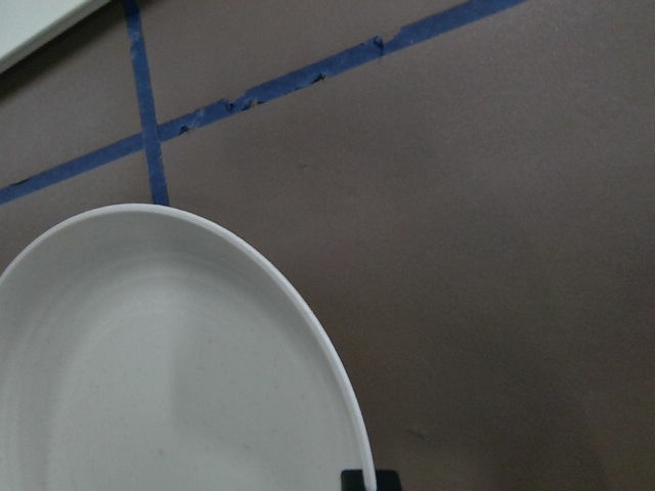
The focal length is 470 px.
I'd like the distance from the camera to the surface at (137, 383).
21.9 cm.
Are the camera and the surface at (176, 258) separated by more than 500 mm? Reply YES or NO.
NO
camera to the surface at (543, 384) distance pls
It's 17.7 cm away.
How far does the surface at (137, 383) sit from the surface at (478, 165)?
That's roughly 18.0 cm.
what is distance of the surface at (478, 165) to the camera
Depth: 19.2 cm.
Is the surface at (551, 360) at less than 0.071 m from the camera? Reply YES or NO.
NO
